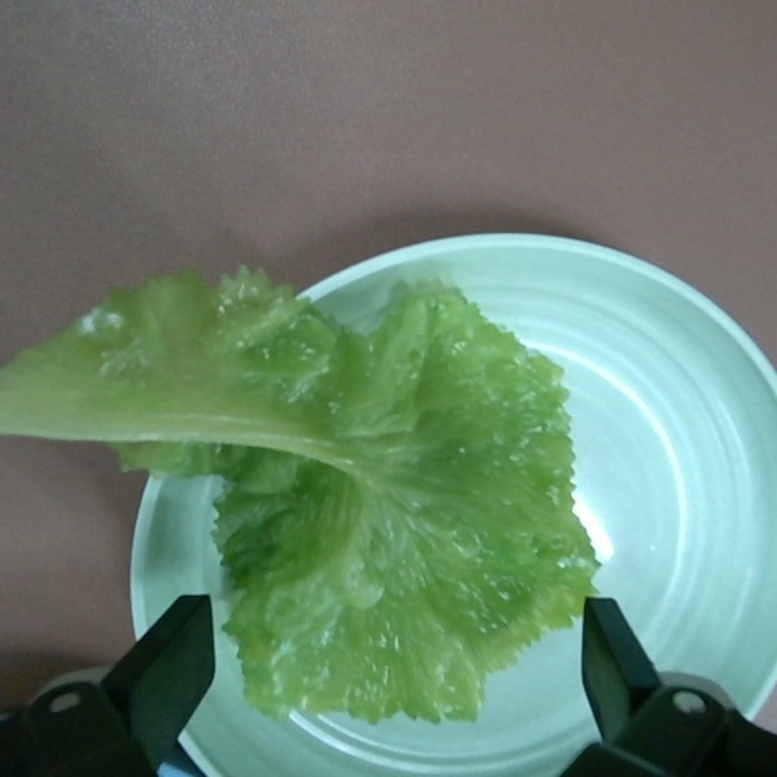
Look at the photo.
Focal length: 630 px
Someone sharing the camera's viewpoint is told to glance toward the green plate at pixel column 708, row 470. With 12 o'clock straight ahead, should they glance nearer 3 o'clock or 9 o'clock? Format: JSON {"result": "3 o'clock"}
To group a napkin with the green plate at pixel column 708, row 470, which side of the photo, right or left, should it be placed on? Format: JSON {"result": "right"}
